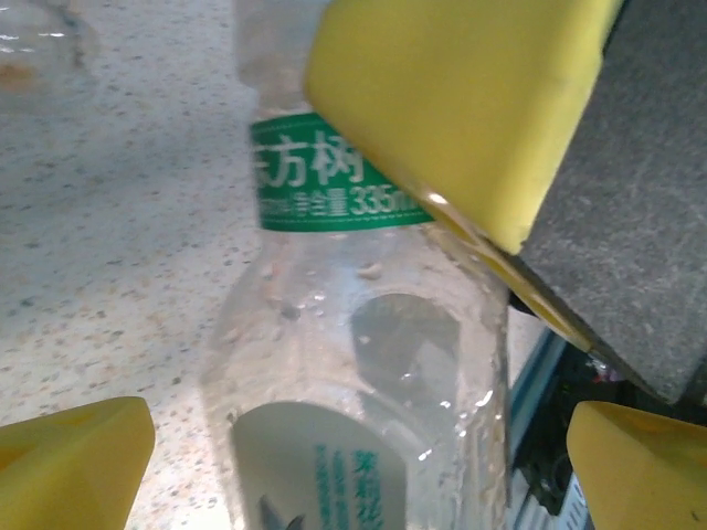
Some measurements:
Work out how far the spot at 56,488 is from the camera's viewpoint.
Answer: 6.6 cm
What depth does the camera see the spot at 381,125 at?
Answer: 6.1 cm
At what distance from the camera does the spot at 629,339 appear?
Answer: 6.3 cm
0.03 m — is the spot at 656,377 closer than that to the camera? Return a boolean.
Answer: false
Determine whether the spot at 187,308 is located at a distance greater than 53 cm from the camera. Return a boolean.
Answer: false
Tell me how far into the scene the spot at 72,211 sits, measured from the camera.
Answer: 20.4 cm
